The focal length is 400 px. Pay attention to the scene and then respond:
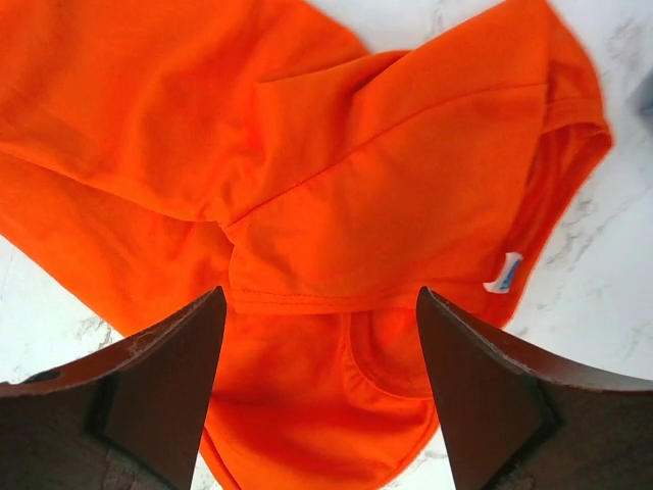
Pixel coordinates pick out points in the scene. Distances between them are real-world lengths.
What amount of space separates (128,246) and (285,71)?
13.0 cm

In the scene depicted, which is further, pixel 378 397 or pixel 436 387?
pixel 378 397

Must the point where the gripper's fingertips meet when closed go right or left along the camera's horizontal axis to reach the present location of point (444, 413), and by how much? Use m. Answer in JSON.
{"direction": "right", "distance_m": 0.038}

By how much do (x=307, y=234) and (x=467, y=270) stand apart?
9.8 cm

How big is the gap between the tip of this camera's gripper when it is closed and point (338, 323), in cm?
10.4

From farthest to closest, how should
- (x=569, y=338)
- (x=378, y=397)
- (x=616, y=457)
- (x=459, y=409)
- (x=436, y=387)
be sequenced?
1. (x=569, y=338)
2. (x=378, y=397)
3. (x=436, y=387)
4. (x=459, y=409)
5. (x=616, y=457)

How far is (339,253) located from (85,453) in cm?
16.6

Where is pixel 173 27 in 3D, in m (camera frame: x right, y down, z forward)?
(-0.078, -0.113, 0.205)

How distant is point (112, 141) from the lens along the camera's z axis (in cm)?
20.9

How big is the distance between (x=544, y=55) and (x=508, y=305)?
128 millimetres

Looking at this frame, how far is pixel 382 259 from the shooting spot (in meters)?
0.23

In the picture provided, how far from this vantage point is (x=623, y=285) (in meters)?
0.24

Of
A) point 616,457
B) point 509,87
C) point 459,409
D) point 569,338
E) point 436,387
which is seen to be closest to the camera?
point 616,457

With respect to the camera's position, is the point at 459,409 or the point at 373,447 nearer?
the point at 459,409

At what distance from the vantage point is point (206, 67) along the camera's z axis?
20.9cm

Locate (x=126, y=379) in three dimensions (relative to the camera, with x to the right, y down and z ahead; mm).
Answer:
(-38, 26, 77)

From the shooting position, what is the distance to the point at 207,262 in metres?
0.23

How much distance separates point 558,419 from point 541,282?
0.21 m

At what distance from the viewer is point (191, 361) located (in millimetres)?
112

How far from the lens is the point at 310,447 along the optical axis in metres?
0.22

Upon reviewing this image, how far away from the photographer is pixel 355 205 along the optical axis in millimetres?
214

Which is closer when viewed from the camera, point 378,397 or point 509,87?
point 509,87

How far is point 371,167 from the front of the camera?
211 millimetres

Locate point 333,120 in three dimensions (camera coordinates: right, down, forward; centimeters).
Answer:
(0.4, -6.3, 20.2)

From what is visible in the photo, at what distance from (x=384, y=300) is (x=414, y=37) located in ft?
0.49

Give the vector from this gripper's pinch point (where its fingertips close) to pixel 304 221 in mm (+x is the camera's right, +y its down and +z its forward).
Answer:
(-9, -34, 64)

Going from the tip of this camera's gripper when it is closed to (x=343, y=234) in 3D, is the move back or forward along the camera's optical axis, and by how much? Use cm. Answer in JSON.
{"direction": "forward", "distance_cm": 6.8}
